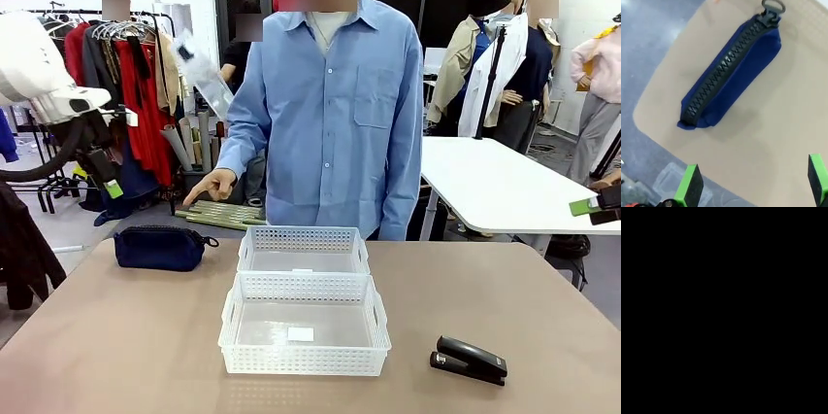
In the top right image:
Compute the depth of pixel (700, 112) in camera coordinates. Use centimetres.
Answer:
27.4 cm
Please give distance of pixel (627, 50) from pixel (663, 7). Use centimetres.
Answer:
40.0 cm
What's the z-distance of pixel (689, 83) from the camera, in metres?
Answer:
0.357 m
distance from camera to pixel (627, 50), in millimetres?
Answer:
1283 mm
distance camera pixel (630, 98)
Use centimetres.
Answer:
132.3 cm
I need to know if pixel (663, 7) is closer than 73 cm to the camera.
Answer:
nope
